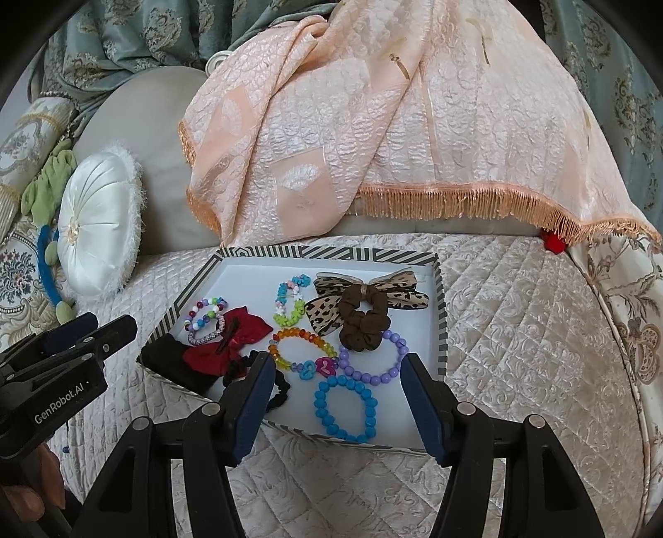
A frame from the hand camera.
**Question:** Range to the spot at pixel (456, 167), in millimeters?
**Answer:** 302 mm

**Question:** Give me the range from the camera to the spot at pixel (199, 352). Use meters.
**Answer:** 0.238 m

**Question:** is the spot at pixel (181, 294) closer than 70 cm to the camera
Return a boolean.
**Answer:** true

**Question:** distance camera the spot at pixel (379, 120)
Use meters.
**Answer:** 0.284 m

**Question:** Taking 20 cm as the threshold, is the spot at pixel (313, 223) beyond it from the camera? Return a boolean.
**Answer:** true

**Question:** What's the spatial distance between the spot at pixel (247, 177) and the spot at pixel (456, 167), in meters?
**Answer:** 0.332 m

